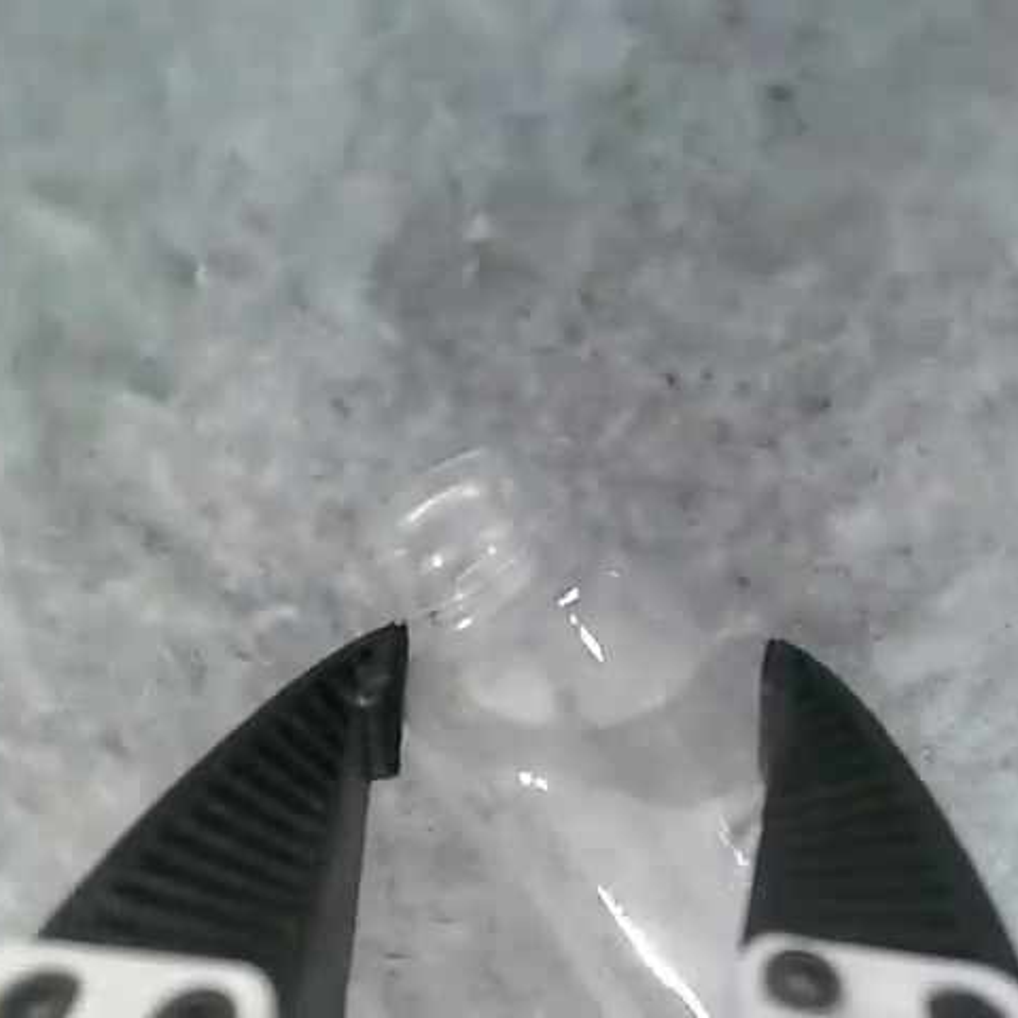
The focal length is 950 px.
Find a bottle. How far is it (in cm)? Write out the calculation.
Position in the image: (582, 720)
Edges: (471, 824), (713, 634)
Size in pixels = √((713 - 471)² + (824 - 634)²) = 308 px
Real size ≈ 5.0 cm
Depth = focal length · real size / size in pixels = 950 · 5.0 / 308 = 15.4 cm
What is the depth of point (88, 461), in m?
0.133
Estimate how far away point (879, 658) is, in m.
0.144
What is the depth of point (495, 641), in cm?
14.3
